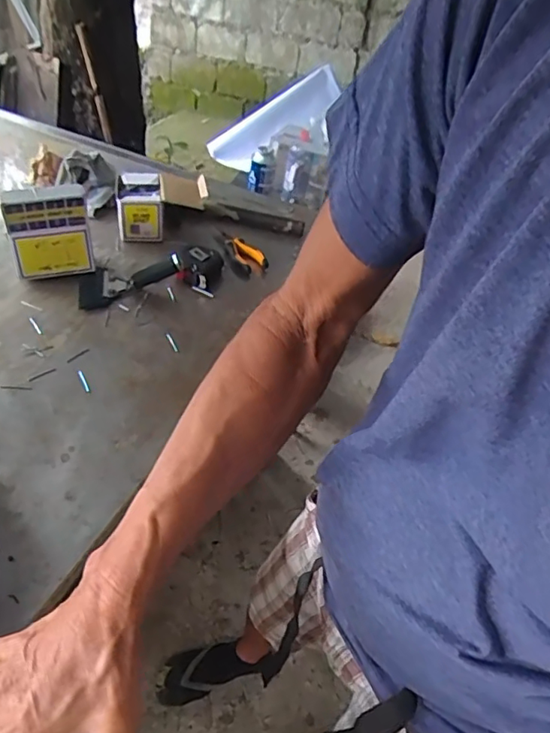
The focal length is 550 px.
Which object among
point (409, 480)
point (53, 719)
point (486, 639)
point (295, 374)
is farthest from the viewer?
point (295, 374)

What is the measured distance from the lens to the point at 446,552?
13.41 inches

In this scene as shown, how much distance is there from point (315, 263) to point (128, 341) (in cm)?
54.1

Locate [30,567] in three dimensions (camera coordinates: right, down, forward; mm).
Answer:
(-262, 215, 555)

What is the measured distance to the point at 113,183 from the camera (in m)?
1.177

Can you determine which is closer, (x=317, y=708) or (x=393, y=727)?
(x=393, y=727)

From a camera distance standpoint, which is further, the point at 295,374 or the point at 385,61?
the point at 295,374

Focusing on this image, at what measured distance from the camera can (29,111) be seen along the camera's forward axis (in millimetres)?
2079

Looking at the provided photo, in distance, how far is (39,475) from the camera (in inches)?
25.29

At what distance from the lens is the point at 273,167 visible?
1.533 metres

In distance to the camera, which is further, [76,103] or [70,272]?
[76,103]

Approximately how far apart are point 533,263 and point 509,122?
0.057 meters

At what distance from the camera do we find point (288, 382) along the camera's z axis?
0.402m

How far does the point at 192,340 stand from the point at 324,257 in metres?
0.533

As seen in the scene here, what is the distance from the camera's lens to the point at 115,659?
0.977 feet

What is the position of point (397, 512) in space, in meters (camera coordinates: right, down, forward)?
(0.080, 0.097, 0.365)

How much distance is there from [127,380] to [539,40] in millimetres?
653

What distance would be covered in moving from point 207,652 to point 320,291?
1.074 meters

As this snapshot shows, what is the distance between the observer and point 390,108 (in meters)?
0.297

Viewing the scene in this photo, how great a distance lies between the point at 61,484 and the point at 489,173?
1.867ft

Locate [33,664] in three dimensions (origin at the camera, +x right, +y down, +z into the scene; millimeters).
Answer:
(-144, 178, 303)

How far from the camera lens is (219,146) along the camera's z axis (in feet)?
6.155

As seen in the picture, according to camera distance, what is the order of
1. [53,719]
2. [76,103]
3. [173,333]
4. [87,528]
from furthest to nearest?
[76,103], [173,333], [87,528], [53,719]
